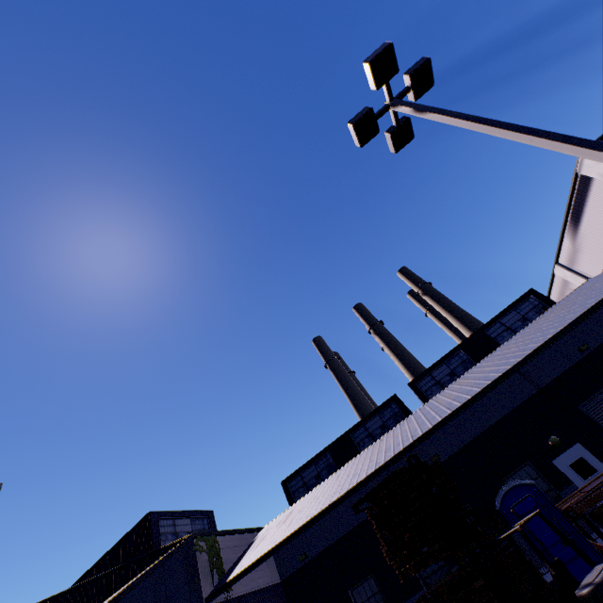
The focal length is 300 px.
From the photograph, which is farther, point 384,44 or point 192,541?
point 192,541

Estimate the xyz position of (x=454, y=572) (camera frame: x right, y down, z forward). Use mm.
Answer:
(5546, 9813, 10922)

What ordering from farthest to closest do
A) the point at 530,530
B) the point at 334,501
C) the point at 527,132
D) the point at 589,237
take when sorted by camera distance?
the point at 589,237
the point at 334,501
the point at 530,530
the point at 527,132

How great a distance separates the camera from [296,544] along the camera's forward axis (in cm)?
1744

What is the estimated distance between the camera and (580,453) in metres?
13.8

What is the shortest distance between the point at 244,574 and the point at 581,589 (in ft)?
38.9

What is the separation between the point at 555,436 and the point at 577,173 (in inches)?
482

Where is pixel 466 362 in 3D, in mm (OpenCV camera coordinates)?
(11397, 4189, 20781)

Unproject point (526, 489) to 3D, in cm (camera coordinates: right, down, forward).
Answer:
(744, 622, 998)

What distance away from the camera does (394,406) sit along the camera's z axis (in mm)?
21625

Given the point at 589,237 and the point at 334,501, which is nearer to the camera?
the point at 334,501

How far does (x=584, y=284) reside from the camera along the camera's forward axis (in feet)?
54.0

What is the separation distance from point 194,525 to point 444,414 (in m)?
16.8

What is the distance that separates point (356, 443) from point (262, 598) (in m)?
9.99

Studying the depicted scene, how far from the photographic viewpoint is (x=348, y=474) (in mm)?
15031

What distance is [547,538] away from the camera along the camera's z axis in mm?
9172

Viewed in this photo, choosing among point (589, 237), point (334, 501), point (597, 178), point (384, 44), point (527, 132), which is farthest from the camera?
point (589, 237)

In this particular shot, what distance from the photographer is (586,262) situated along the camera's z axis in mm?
16828

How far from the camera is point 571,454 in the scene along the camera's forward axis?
13906mm

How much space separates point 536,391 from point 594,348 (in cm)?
360

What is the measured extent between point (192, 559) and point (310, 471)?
405 inches

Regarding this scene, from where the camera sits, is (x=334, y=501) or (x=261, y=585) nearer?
(x=334, y=501)

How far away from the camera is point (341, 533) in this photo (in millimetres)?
16625
